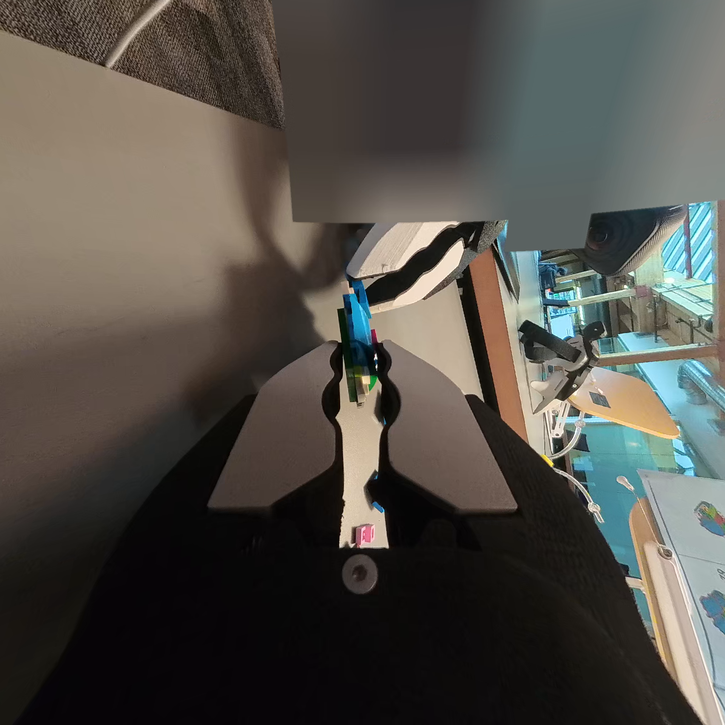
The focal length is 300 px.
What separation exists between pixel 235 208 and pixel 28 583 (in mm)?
130

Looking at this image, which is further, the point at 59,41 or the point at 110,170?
the point at 59,41

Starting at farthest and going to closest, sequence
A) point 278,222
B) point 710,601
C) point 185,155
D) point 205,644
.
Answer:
point 710,601, point 278,222, point 185,155, point 205,644

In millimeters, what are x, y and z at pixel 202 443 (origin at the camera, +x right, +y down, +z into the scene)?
(-41, 21, 78)

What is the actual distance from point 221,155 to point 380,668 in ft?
0.535

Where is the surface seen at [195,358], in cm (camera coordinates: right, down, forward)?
(-5.8, -0.2, 10.5)

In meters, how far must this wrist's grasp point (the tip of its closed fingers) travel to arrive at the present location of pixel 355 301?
0.028

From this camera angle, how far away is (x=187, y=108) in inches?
4.51

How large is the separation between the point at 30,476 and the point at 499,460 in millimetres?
110

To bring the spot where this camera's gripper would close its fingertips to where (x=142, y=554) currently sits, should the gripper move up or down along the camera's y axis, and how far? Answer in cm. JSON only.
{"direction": "down", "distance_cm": 4.3}

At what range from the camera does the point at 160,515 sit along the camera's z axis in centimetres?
6.2

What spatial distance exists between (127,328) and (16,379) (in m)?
0.026

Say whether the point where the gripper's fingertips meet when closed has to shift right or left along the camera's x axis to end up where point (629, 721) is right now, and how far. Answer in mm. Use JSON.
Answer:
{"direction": "right", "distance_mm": 33}

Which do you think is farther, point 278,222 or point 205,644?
point 278,222

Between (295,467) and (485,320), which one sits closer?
(295,467)

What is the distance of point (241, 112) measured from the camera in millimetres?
1097

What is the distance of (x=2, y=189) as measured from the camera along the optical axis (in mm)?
72

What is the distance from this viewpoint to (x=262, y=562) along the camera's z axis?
5.1cm

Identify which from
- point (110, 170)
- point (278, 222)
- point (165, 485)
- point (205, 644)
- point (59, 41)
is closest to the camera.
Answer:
point (205, 644)

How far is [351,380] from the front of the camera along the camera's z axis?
126mm

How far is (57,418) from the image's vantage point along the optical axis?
2.95 inches

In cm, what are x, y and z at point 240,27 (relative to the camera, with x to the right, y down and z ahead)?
(-45.8, -125.7, 114.1)

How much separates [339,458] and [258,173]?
135mm

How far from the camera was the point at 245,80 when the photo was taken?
1130mm

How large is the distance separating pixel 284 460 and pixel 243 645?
0.035m

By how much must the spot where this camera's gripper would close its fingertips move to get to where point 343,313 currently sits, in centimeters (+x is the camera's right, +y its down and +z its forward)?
(-0.8, -1.4, -1.1)

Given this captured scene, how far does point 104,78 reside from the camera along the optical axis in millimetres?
93
